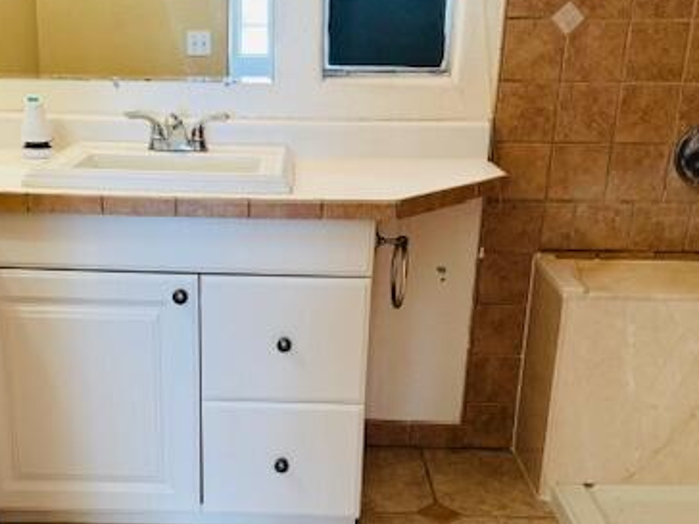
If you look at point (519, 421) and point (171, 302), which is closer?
point (171, 302)

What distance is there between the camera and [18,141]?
7.13 feet

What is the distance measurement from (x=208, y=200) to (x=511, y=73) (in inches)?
36.1

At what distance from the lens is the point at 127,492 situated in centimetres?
192

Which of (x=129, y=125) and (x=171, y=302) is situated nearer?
(x=171, y=302)

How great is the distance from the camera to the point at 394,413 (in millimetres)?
2469

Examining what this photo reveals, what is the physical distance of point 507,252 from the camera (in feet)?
7.76

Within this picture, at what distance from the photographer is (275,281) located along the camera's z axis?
181 centimetres

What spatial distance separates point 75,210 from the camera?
66.4 inches

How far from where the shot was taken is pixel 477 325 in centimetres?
242

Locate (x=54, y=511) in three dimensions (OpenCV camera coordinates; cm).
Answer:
(-68, 58, 196)

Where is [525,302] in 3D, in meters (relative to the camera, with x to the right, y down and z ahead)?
(0.46, 0.11, 2.40)

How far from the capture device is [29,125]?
6.79 feet

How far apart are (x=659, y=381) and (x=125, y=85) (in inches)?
57.9

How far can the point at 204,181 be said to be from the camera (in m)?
1.75

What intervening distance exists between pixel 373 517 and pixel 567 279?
0.74 metres

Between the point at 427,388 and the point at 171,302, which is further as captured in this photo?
the point at 427,388

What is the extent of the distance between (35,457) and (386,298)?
3.24 ft

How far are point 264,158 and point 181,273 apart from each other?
382 mm

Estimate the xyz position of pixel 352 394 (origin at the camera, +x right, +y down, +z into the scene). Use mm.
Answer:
(6, 284, 1893)

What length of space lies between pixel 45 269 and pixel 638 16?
58.7 inches
